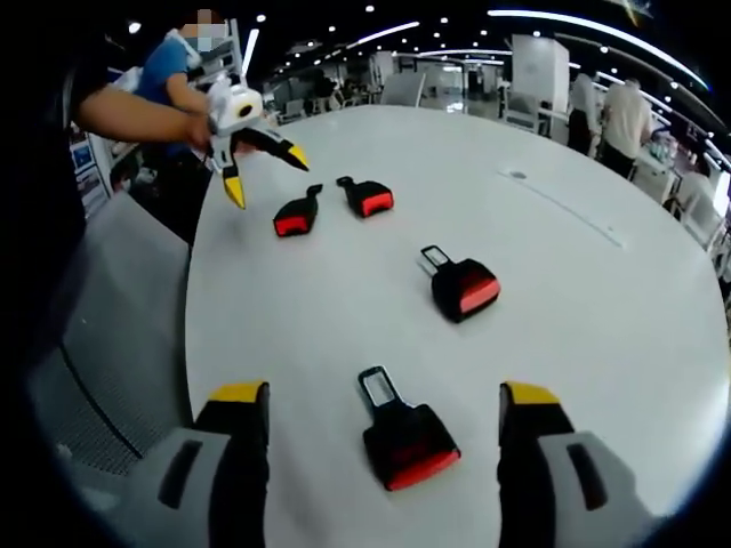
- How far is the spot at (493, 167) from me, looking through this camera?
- 425 mm.
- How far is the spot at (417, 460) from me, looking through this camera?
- 105 mm.
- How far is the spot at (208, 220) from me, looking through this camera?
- 411 mm.
